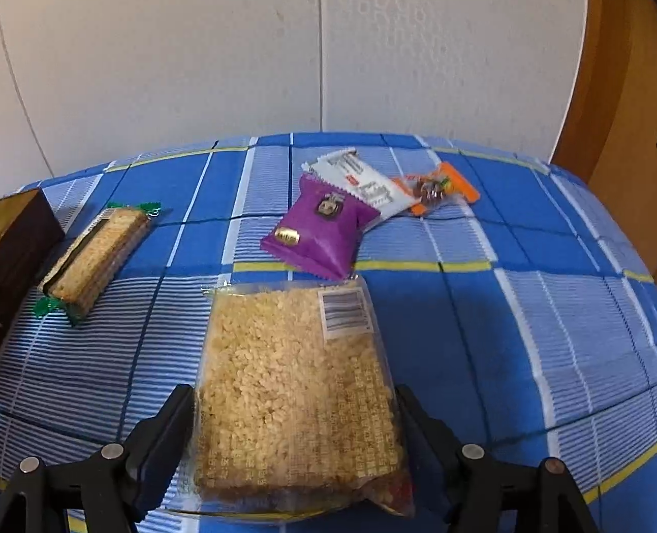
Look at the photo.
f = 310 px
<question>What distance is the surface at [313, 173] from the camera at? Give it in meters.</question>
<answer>0.243</answer>
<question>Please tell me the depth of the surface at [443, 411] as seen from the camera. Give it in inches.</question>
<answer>4.9</answer>
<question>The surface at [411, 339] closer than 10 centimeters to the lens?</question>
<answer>no</answer>
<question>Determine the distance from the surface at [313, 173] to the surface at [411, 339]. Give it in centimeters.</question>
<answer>15.3</answer>
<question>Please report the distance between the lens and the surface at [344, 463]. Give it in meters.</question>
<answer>0.081</answer>
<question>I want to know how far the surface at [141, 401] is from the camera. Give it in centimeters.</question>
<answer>11.9</answer>
